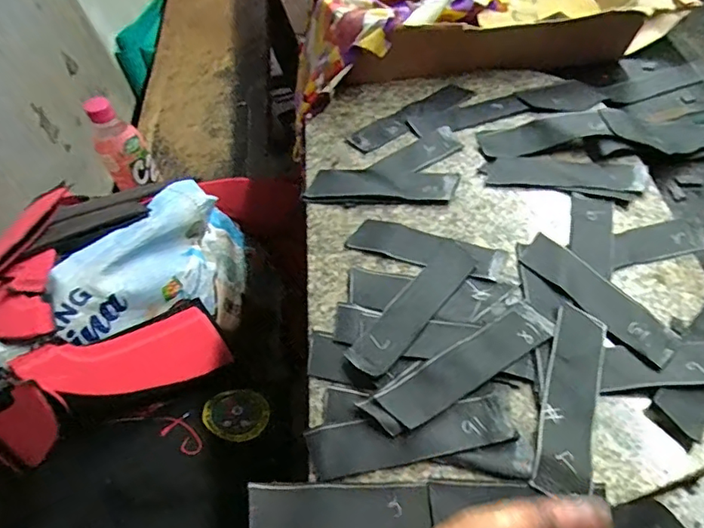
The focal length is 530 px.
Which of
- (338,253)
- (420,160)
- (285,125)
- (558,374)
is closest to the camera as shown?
(558,374)

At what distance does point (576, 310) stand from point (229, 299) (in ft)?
1.346

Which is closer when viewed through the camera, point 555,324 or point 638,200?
point 555,324

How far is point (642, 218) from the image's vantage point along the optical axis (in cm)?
37.6

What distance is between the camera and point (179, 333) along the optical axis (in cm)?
54.9

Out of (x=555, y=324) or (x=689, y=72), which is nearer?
(x=555, y=324)

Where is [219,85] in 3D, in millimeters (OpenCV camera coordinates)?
(-249, -340, 1024)

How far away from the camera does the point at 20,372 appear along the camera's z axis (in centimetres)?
47.5

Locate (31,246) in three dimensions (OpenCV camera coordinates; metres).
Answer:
(-0.347, -0.019, 0.599)

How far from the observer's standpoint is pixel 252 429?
0.564 m

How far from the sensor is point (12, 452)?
524 mm

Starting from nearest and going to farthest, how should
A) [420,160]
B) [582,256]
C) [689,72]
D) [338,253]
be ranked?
1. [582,256]
2. [338,253]
3. [420,160]
4. [689,72]

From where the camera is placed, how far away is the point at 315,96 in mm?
490

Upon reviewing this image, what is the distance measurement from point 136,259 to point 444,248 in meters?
0.327

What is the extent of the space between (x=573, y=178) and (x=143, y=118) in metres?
0.835

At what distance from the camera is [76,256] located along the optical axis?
52.4 centimetres

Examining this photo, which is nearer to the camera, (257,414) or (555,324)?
(555,324)

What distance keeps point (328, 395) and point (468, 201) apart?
0.609 ft

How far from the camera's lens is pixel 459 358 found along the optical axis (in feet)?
1.044

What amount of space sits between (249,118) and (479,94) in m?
0.597

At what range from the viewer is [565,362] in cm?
31.2

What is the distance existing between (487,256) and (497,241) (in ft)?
0.057

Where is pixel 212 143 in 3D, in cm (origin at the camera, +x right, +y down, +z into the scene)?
(-24.6, -21.4, 95.5)
